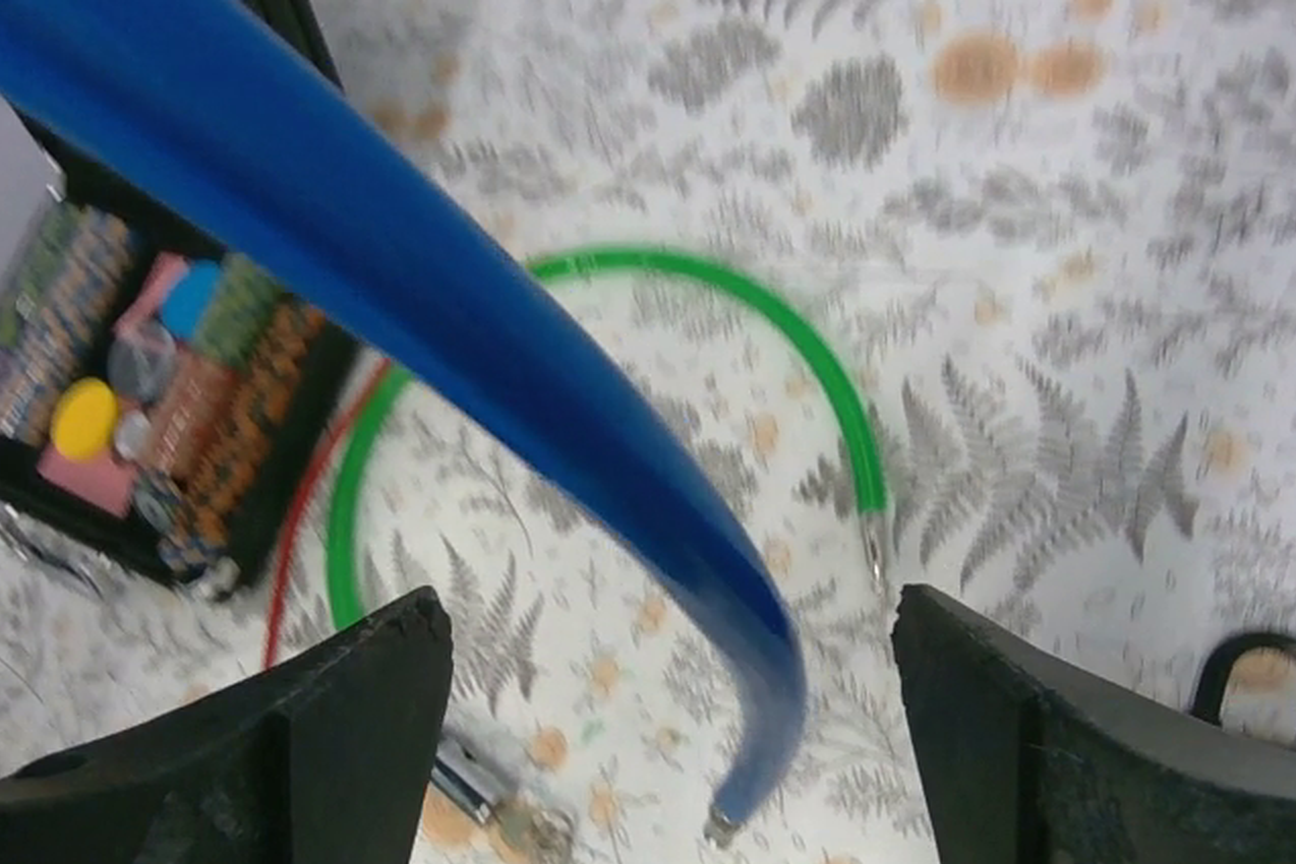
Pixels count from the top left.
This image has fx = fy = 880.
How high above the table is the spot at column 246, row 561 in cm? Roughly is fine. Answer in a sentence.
Its height is 2 cm.

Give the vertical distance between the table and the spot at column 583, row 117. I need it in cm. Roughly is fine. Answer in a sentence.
It's 0 cm up.

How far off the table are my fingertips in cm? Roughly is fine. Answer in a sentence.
The drop is 23 cm.

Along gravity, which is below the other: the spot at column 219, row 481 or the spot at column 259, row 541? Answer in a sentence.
It's the spot at column 259, row 541.

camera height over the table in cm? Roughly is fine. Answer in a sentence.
It's 37 cm up.

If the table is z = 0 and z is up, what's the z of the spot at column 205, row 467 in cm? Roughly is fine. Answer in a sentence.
Its height is 4 cm.

